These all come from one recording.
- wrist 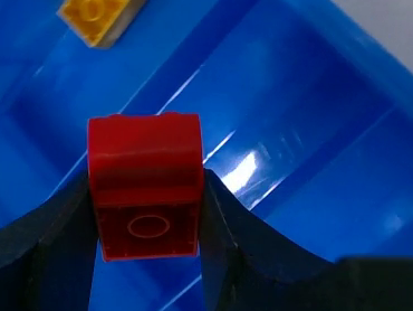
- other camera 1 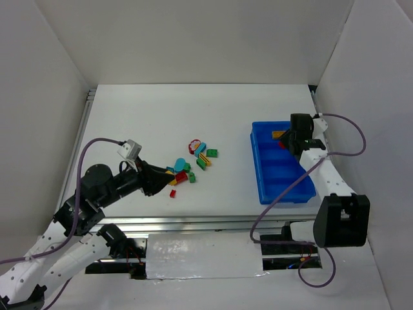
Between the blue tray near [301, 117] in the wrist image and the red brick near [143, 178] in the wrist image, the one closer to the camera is the red brick.
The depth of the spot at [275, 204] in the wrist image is 25.3 cm.
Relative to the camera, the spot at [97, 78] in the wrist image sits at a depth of 27.2 cm.
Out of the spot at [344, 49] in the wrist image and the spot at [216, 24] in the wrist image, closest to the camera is the spot at [344, 49] in the wrist image.
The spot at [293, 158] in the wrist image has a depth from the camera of 24.5 cm.
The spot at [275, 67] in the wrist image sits 23.8 cm from the camera.
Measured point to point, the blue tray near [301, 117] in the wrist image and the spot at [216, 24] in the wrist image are 6.9 cm apart.
